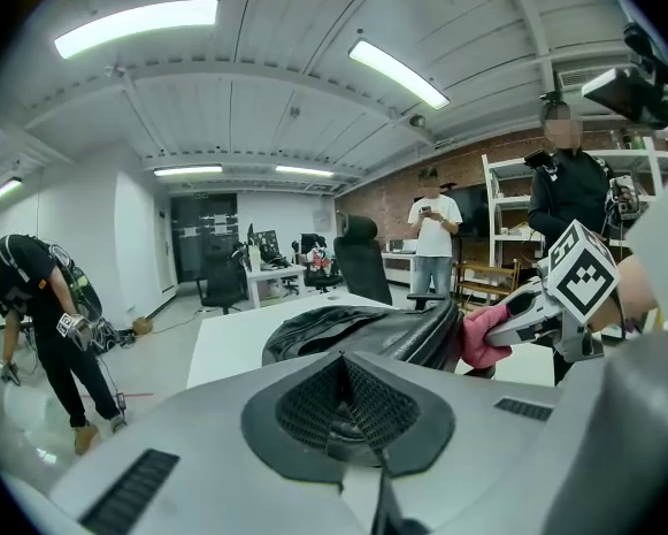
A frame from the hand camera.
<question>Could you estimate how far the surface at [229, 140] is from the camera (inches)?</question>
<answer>91.1 inches</answer>
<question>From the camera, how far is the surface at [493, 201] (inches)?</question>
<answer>59.9 inches</answer>
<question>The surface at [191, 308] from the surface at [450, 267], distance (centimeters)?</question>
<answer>411.3 centimeters</answer>
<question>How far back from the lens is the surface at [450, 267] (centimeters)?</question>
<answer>153.1 centimeters</answer>
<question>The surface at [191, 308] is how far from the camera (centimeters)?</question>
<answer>274.3 centimeters</answer>
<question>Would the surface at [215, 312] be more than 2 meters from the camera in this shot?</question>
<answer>yep</answer>
